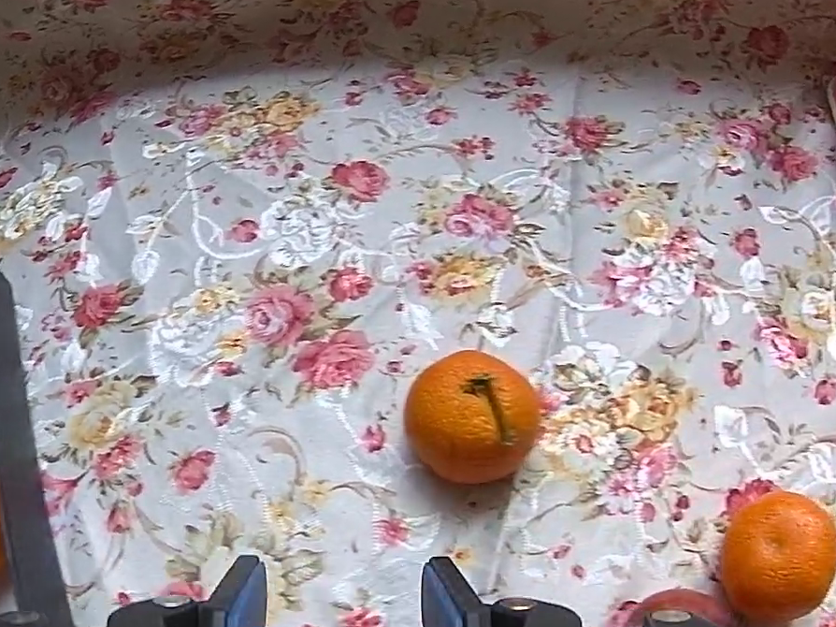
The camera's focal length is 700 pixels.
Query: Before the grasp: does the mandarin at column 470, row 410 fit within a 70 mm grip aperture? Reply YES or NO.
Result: YES
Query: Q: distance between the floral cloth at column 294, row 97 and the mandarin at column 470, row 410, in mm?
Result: 204 mm
